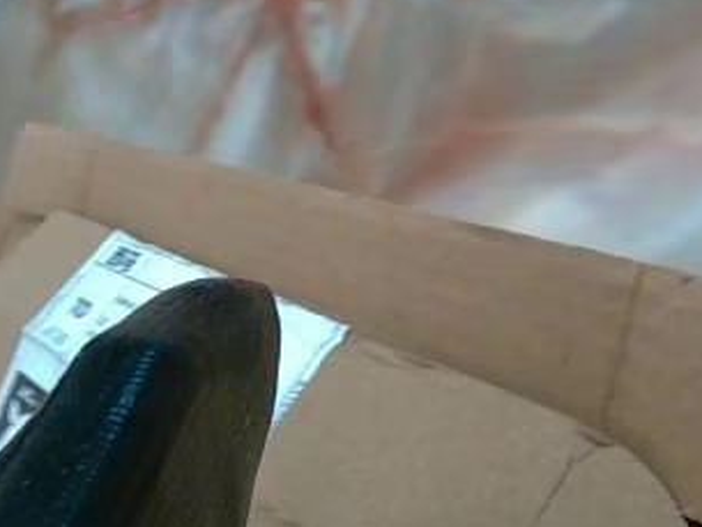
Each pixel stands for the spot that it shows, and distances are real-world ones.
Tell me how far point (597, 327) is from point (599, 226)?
0.04 meters

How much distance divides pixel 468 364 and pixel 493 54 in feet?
0.25

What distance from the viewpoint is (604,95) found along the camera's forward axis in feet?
0.49

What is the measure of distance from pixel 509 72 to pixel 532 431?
85 mm

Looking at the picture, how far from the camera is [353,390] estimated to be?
0.13m

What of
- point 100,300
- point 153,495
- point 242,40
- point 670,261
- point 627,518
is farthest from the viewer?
point 242,40

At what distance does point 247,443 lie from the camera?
9.2 cm

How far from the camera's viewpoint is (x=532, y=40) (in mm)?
168

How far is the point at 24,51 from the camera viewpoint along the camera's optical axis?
0.41m

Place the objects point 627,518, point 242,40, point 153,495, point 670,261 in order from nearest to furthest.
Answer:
1. point 153,495
2. point 627,518
3. point 670,261
4. point 242,40

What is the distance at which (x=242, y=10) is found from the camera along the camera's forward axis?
26.3 centimetres

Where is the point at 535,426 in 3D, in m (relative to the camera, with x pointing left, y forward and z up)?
(-0.021, 0.105, -0.019)

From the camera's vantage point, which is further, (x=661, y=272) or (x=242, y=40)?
(x=242, y=40)

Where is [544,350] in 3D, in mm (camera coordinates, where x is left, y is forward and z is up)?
(-24, 112, -11)

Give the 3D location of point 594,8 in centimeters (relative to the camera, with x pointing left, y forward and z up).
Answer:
(-4.3, 15.9, 4.5)

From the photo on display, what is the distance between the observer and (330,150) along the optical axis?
205 millimetres

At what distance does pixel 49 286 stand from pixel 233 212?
55 mm

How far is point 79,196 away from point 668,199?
0.14 m

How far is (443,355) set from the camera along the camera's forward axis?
0.13 metres

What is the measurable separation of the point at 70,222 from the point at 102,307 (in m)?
0.04

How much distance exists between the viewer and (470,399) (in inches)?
4.52

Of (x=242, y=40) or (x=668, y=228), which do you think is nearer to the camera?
(x=668, y=228)

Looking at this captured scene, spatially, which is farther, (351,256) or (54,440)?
(351,256)
